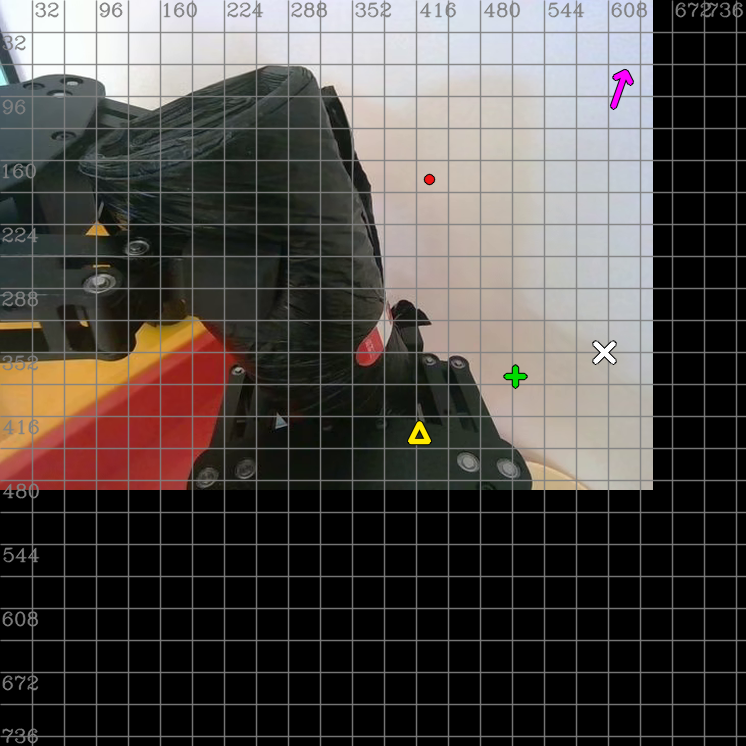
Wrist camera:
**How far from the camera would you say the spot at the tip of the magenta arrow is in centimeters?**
13.4 cm

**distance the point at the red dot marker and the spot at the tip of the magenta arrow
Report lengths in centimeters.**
8.8 cm

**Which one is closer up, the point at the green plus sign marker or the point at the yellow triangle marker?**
The point at the yellow triangle marker

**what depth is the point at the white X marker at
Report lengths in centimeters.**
17.8 cm

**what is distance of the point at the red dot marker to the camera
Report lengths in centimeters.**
20.4 cm

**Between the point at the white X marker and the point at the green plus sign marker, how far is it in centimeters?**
4.8 cm

